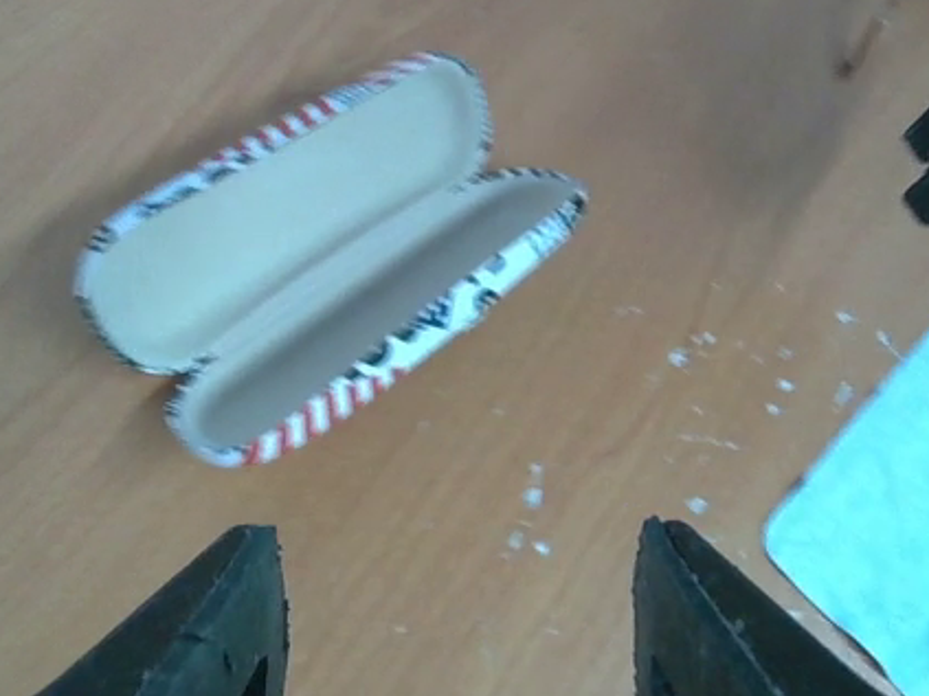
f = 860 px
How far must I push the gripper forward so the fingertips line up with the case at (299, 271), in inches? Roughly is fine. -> 8 in
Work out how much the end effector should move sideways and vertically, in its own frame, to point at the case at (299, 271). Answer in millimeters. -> 55 mm to the left; 58 mm down
